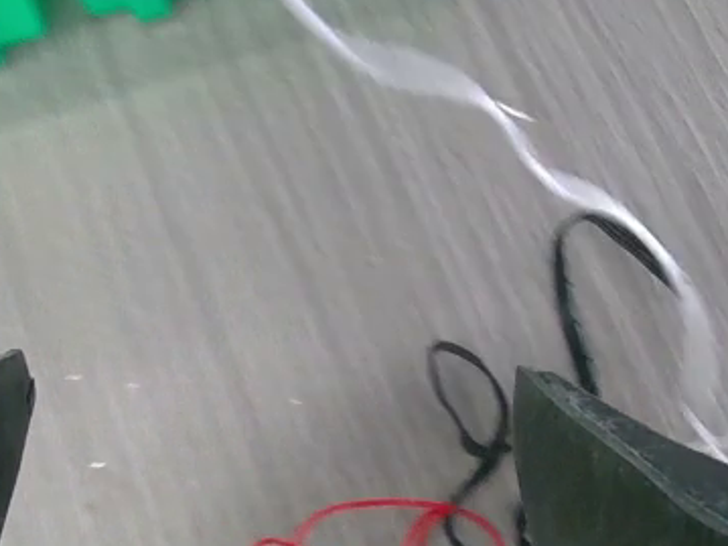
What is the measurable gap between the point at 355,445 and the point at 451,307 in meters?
0.065

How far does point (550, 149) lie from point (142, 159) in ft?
0.541

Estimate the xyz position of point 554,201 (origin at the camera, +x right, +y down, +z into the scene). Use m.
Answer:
(0.075, -0.028, 0.357)

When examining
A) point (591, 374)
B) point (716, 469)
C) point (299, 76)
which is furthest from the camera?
point (299, 76)

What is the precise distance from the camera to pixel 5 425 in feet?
0.441

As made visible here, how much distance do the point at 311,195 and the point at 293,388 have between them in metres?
0.077

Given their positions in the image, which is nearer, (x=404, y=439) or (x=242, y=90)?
(x=404, y=439)

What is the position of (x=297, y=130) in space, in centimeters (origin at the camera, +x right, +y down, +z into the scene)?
(-2.8, -5.8, 35.8)

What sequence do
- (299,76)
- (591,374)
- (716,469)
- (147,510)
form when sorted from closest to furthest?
(716,469)
(147,510)
(591,374)
(299,76)

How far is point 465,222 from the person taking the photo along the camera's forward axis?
0.353m

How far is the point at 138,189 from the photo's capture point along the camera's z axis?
34.8 cm

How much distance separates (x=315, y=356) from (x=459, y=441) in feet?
0.206

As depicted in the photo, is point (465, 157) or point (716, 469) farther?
point (465, 157)

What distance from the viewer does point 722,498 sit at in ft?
0.306

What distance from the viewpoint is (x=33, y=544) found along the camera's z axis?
31.4cm

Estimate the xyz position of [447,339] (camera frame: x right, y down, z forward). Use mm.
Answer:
(31, 26, 342)

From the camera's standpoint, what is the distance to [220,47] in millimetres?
365

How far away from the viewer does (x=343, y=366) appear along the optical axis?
33.7 cm

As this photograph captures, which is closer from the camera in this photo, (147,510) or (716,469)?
(716,469)

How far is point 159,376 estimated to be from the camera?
331mm

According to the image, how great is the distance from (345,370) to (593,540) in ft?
0.743

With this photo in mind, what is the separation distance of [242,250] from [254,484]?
0.090 metres

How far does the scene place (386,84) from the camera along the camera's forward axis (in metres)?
0.365
